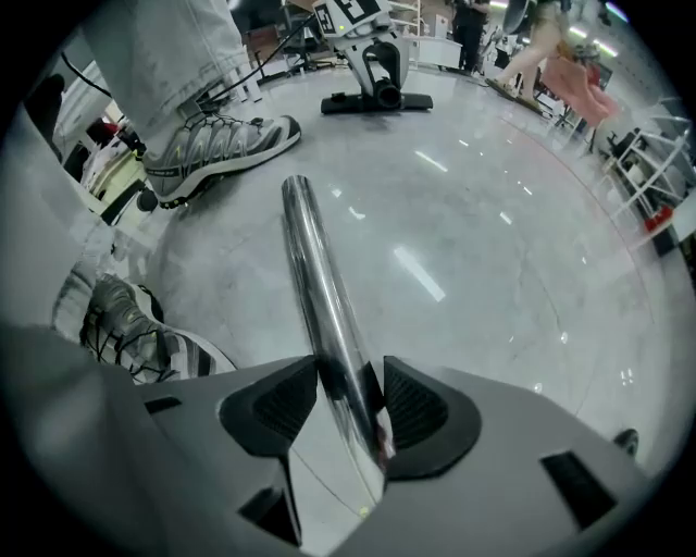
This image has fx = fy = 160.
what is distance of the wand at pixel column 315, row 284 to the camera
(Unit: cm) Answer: 11.0 centimetres.
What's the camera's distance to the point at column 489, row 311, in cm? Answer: 11.5 centimetres.
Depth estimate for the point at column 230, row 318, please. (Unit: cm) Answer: 13.5 centimetres.
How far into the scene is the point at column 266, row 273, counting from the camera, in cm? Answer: 14.8 centimetres.
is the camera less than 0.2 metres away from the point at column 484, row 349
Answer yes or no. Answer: Yes.
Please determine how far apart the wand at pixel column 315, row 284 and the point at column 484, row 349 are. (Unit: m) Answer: 0.143 metres.
